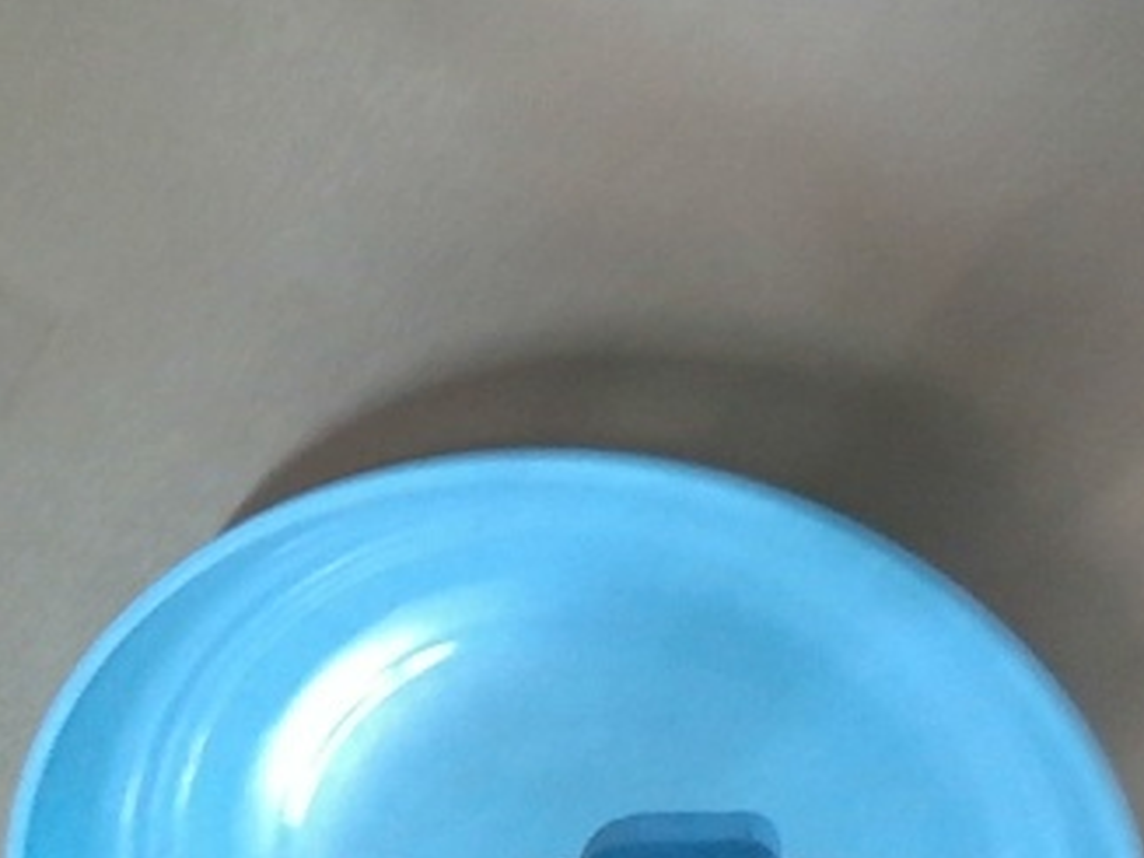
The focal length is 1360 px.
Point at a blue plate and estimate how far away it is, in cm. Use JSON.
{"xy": [435, 670], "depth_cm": 23.7}
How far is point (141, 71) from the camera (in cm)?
21.0
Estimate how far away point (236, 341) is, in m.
0.224
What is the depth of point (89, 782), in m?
0.234
